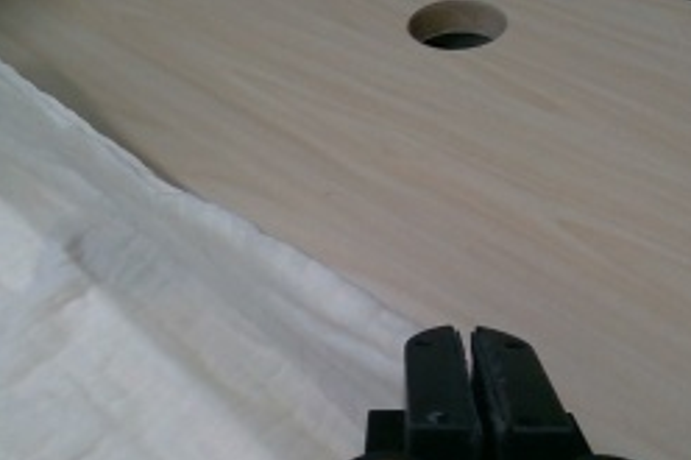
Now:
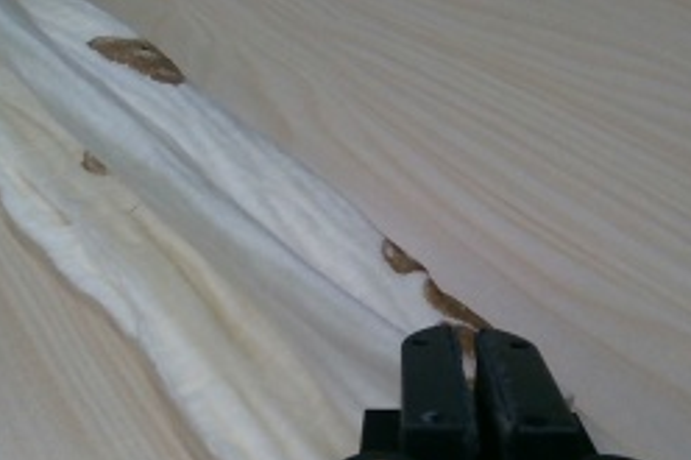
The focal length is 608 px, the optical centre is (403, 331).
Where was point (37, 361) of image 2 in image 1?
out of view
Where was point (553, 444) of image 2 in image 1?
on the gripper
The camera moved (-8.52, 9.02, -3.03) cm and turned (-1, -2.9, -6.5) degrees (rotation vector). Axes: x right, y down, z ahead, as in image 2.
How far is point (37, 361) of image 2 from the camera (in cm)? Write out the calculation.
Same point in image 1: out of view, so can't triangulate
Depth by eye ~ 16.8 cm
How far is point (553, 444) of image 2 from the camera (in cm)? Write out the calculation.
Same point in image 1: it moves with the camera, so can't triangulate
Depth by eye ~ 7.3 cm
